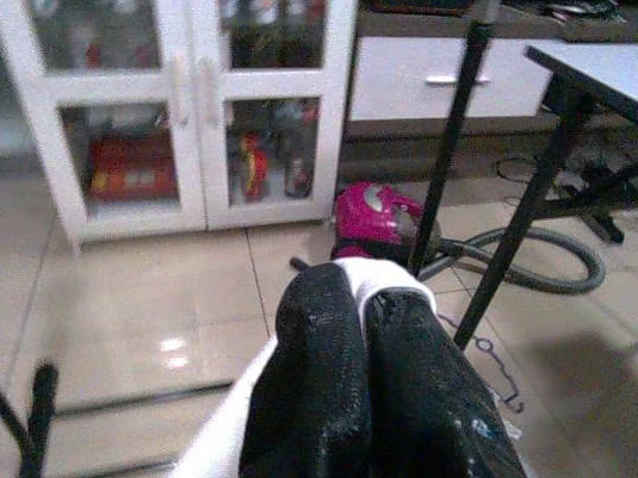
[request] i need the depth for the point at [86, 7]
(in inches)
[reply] 38.6
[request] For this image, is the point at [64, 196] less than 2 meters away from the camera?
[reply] Yes.
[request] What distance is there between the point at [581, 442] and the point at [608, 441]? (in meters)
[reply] 0.060
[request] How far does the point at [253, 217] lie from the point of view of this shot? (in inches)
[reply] 49.8
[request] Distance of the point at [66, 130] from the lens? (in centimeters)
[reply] 103.5
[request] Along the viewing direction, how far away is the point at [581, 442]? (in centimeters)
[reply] 94.1
